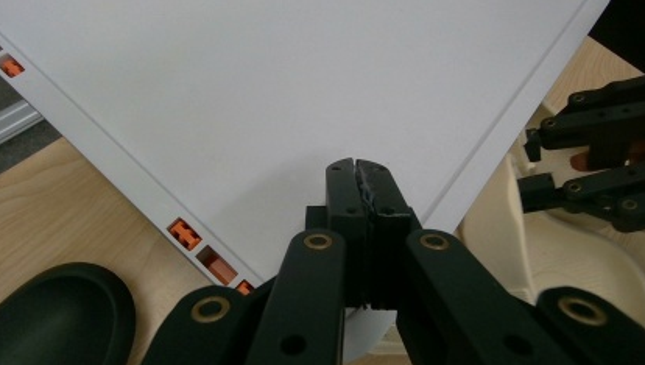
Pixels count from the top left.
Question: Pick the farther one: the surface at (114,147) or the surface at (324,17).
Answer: the surface at (324,17)

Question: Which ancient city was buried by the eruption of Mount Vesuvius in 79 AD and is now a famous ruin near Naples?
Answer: Pompeii

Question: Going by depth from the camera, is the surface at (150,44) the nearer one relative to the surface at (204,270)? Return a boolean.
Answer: false

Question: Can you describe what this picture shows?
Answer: A black gripper points toward a large white panel with orange pieces along its edge, with a wooden surface, a rounded black object and a cream-colored container with another black gripper around it.

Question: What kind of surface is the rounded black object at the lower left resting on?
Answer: A light wood-grain surface

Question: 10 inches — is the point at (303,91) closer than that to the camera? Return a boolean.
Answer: true

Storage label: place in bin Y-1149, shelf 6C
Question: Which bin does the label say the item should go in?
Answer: Y-1149

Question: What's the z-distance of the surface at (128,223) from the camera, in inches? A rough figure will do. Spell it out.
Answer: ten inches

